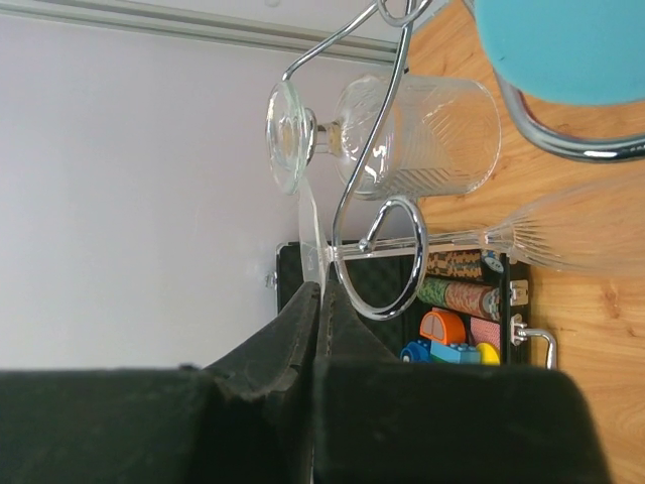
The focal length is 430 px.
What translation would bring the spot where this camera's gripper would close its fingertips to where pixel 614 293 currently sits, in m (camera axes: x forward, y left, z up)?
(0.255, -0.282, -0.033)

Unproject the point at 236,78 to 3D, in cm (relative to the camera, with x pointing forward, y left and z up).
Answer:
(70.1, 13.9, 26.5)

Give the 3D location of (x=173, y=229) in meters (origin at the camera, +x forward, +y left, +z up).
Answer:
(0.660, 0.224, 0.019)

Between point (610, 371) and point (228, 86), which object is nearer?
point (610, 371)

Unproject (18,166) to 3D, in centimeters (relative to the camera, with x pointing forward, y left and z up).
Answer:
(59.6, 41.4, 10.2)

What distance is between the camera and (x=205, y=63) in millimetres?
685

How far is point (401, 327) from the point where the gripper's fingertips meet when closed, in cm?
57.2

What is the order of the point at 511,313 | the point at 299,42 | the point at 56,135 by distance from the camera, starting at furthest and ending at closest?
the point at 299,42, the point at 56,135, the point at 511,313

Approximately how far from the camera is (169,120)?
66.4 cm

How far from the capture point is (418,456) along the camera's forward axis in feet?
0.095

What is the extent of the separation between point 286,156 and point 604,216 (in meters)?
0.344

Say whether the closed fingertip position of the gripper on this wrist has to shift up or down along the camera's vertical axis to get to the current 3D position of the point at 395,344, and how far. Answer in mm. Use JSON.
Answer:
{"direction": "down", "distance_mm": 147}

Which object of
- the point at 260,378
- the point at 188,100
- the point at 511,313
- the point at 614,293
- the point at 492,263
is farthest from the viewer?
the point at 188,100

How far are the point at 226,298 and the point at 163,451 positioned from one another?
0.669 meters

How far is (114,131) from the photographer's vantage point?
638mm

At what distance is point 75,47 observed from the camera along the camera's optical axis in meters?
0.624

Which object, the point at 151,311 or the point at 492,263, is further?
the point at 151,311

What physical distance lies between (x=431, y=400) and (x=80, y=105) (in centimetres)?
72.0

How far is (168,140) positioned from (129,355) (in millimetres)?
323

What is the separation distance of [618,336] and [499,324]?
0.135 m

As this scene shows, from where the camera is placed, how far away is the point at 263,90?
2.346ft

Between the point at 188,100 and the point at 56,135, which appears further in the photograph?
the point at 188,100

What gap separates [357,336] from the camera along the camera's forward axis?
0.306 ft

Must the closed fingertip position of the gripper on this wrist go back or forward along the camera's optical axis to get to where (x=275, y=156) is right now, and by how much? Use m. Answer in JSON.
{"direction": "forward", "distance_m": 0.081}

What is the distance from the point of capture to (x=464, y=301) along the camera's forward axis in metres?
0.550

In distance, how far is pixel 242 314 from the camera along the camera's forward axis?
68.9cm

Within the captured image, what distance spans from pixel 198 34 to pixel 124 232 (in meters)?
0.325
